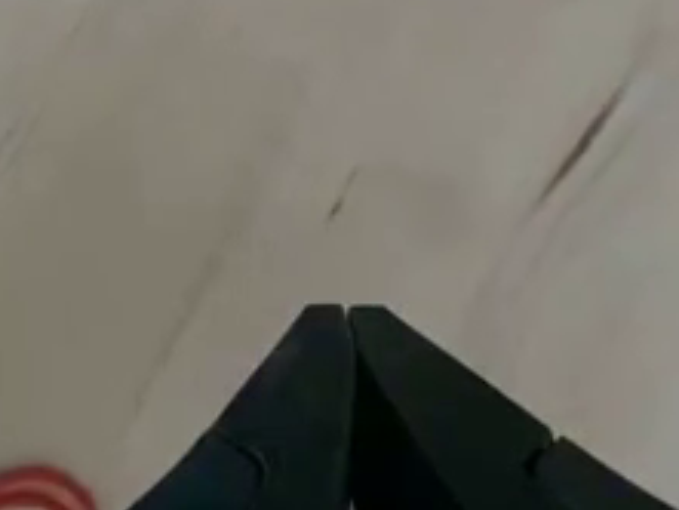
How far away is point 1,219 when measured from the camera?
182 mm

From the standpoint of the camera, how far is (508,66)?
20.4cm

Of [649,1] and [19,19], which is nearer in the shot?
[19,19]

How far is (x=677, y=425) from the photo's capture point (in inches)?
8.65

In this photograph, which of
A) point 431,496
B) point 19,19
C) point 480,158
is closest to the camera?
point 431,496

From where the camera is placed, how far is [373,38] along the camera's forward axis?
0.197 metres

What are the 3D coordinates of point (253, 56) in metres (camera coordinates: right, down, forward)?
(-0.017, -0.039, 0.191)

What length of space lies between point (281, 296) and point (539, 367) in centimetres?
5.6

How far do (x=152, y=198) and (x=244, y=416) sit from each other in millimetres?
117

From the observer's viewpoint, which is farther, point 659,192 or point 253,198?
point 659,192

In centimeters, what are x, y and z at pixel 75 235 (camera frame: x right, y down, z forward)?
(-5.1, -0.4, 18.6)

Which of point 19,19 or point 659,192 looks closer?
point 19,19

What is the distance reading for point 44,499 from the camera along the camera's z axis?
0.189 m

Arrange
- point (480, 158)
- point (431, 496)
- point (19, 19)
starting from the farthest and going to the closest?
1. point (480, 158)
2. point (19, 19)
3. point (431, 496)

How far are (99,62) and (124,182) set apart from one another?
23mm

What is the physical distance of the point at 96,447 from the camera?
0.625ft

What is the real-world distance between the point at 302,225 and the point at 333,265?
10mm

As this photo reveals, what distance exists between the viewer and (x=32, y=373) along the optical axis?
18.6 centimetres

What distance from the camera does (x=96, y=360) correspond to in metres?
0.189

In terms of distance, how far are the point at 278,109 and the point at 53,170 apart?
45 millimetres

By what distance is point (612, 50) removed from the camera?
0.209 meters

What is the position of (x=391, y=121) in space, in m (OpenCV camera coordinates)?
(0.010, -0.027, 0.199)

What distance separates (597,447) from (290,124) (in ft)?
0.303
